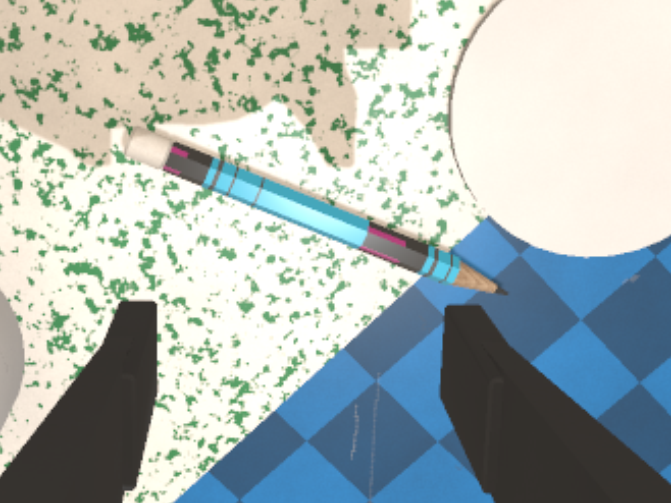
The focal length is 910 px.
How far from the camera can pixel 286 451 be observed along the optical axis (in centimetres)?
28.9

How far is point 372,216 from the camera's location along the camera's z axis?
0.878 ft

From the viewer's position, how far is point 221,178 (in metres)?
0.250

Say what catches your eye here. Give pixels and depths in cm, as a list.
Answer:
- coaster (602, 104): 26.0 cm
- pencil (302, 210): 25.6 cm

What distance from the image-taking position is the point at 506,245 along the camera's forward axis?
275 millimetres

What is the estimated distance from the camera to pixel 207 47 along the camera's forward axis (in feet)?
0.810
